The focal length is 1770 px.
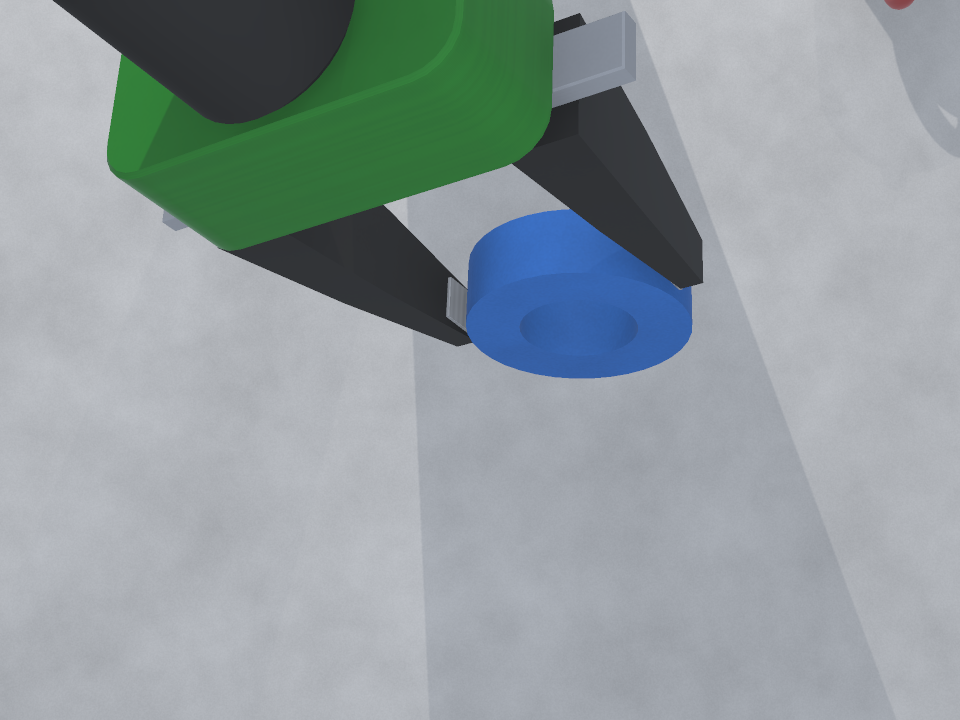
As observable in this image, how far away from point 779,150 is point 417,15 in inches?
19.59

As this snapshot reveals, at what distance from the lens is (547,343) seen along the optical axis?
19.37 inches

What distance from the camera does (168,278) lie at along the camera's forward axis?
0.827m

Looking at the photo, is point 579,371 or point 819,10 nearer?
point 579,371

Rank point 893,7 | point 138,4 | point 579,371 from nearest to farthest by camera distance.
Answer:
1. point 138,4
2. point 579,371
3. point 893,7

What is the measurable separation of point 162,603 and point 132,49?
49.3cm

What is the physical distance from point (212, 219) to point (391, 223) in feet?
0.241

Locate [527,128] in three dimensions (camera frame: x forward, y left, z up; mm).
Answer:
(375, -10, 49)

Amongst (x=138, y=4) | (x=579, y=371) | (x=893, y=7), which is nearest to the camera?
(x=138, y=4)

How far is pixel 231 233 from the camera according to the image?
41.1 cm

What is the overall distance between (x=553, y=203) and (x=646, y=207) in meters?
0.411

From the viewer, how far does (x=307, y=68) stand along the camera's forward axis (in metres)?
0.363

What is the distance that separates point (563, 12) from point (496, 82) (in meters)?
0.491

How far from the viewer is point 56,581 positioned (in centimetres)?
81.0

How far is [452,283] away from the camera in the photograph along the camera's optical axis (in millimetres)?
487

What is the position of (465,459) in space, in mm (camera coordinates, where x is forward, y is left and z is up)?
(816, 7, -46)

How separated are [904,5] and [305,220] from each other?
0.460 m

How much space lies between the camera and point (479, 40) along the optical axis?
14.14 inches

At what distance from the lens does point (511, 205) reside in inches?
32.69

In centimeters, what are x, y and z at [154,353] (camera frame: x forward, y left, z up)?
(82.2, 15.1, 0.3)

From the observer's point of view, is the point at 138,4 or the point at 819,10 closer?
the point at 138,4

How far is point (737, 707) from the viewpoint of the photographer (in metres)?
0.802
